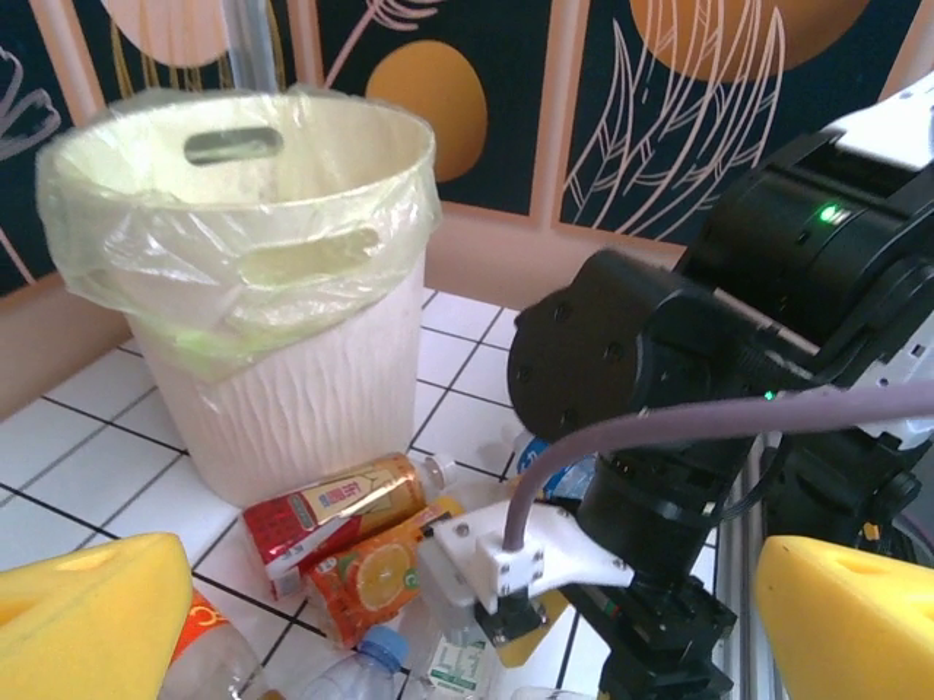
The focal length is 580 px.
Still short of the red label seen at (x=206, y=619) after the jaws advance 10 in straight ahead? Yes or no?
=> no
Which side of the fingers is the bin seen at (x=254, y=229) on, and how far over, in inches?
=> 4.9 in to the left
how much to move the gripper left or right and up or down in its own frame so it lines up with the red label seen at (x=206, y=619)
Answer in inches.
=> 6.9 in to the left / 10.2 in down
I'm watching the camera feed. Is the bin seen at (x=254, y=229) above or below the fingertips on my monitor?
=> above
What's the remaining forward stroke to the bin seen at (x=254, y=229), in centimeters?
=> roughly 25.9 cm
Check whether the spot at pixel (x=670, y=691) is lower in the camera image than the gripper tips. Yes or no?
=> yes
